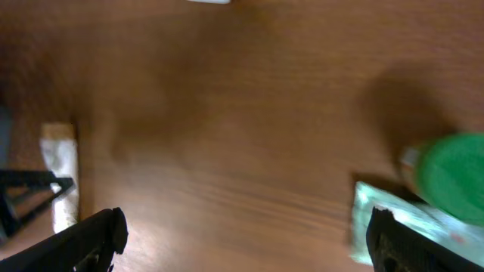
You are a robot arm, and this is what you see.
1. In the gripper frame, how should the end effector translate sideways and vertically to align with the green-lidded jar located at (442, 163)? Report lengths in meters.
The gripper should go 0.148 m to the right and 0.021 m down.
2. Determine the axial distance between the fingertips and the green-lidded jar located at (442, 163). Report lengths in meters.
0.082 m along the approach axis.
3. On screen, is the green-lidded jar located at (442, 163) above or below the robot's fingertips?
The green-lidded jar located at (442, 163) appears above the robot's fingertips in the frame.
